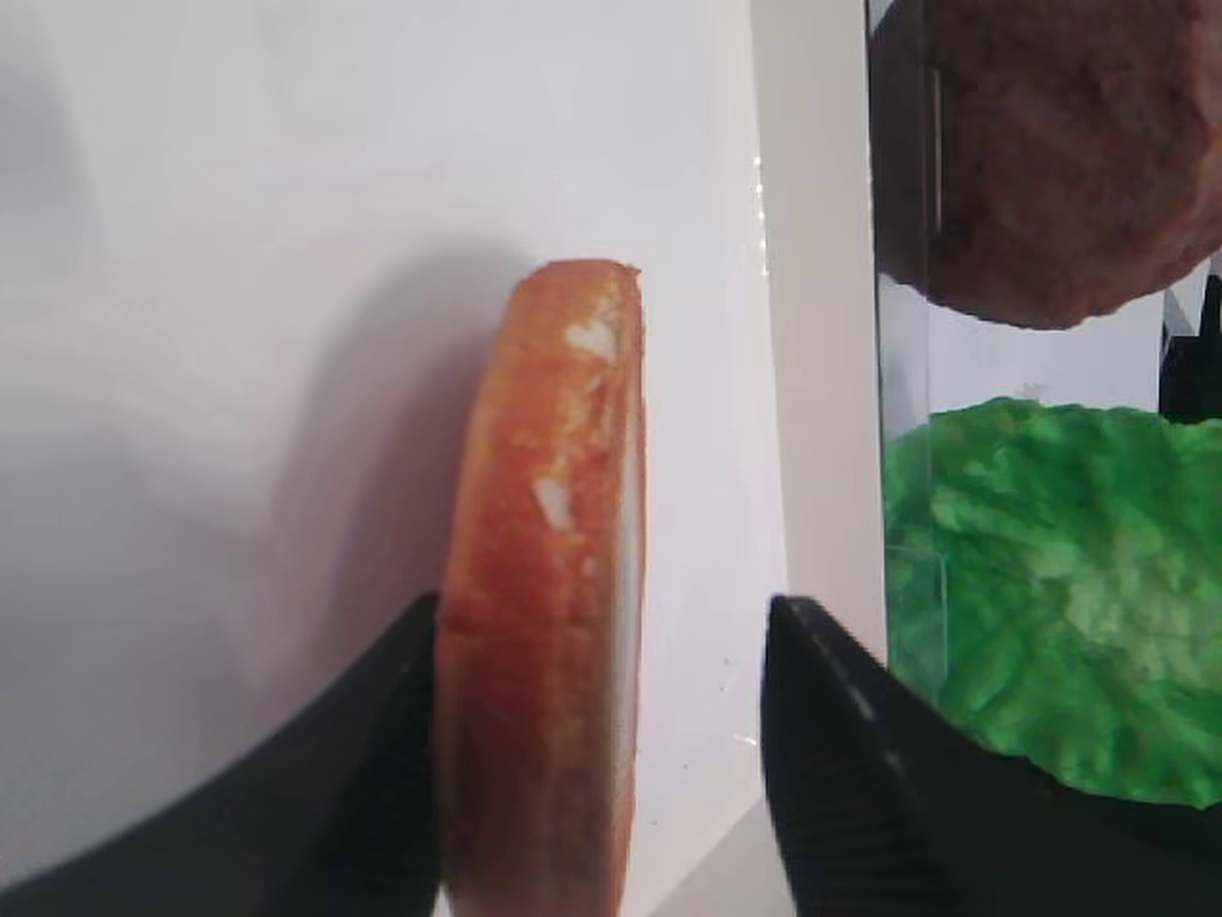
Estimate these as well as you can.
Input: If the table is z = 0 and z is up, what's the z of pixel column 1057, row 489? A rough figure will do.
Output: 5 cm
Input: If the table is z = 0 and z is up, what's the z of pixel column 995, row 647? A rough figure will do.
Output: 4 cm
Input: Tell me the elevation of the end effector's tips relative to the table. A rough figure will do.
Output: 5 cm
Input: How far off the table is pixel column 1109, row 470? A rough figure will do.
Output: 7 cm
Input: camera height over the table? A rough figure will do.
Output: 12 cm
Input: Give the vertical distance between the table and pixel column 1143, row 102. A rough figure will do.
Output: 8 cm
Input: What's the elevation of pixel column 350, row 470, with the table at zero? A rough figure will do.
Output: 0 cm
